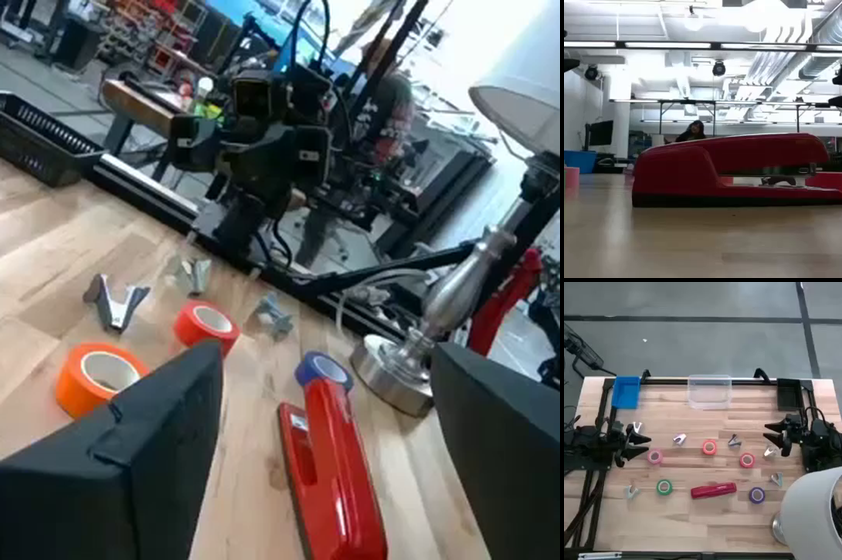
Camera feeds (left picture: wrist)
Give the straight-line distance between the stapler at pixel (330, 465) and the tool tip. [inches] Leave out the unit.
11.5
